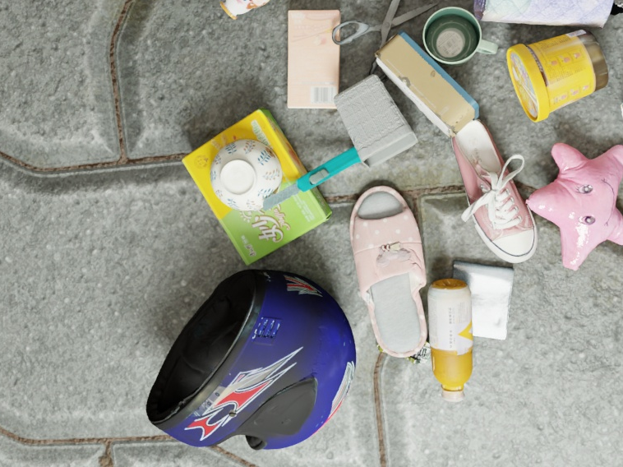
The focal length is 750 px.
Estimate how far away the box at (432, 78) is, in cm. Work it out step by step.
Edge pixels: (386, 43), (466, 124)
Real size across the line of sight ≈ 17.2 cm
Size in pixels = √((466 − 386)² + (124 − 43)²) = 114 px
Depth = focal length × real size ÷ size in pixels = 750 × 17.2 ÷ 114 = 113.2 cm
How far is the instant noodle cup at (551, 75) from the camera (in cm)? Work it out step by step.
Edge pixels: (513, 88), (604, 56)
Real size across the line of sight ≈ 14.2 cm
Size in pixels = √((604 − 513)² + (88 − 56)²) = 96 px
Depth = focal length × real size ÷ size in pixels = 750 × 14.2 ÷ 96 = 110.9 cm
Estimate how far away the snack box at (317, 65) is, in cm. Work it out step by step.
Edge pixels: (314, 10), (313, 109)
Real size across the line of sight ≈ 16.0 cm
Size in pixels = √((314 − 313)² + (109 − 10)²) = 99 px
Depth = focal length × real size ÷ size in pixels = 750 × 16.0 ÷ 99 = 121.2 cm
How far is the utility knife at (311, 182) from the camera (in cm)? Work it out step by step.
Edge pixels: (262, 207), (358, 153)
Real size across the line of sight ≈ 17.2 cm
Size in pixels = √((358 − 262)² + (207 − 153)²) = 110 px
Depth = focal length × real size ÷ size in pixels = 750 × 17.2 ÷ 110 = 117.3 cm
